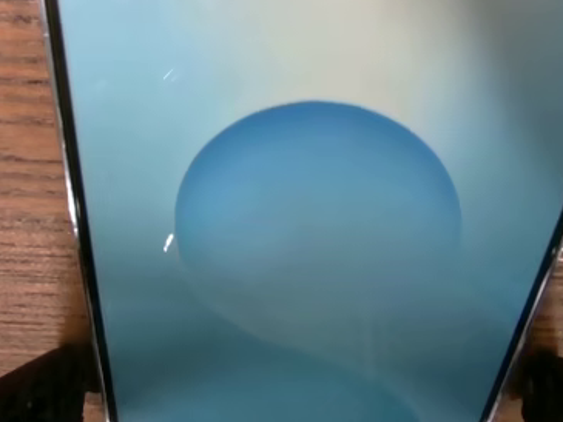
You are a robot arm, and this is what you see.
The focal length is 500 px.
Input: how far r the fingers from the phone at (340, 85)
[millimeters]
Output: approximately 59 mm
